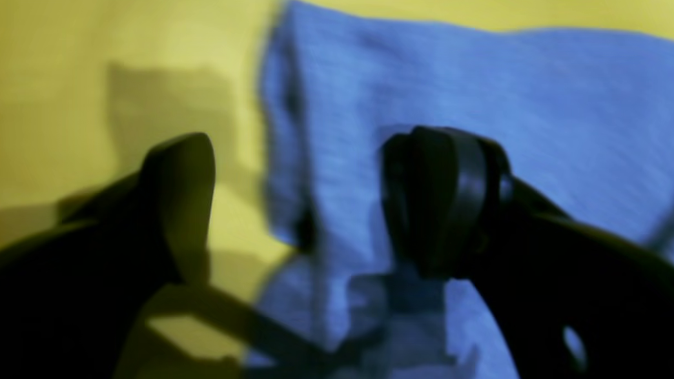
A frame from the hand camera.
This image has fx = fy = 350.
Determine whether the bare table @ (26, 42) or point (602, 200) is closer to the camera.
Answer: The bare table @ (26, 42)
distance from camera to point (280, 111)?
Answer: 0.12 m
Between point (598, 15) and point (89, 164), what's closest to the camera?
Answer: Point (89, 164)
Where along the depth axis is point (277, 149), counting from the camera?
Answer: 0.12 m
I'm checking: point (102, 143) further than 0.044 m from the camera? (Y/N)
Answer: Y
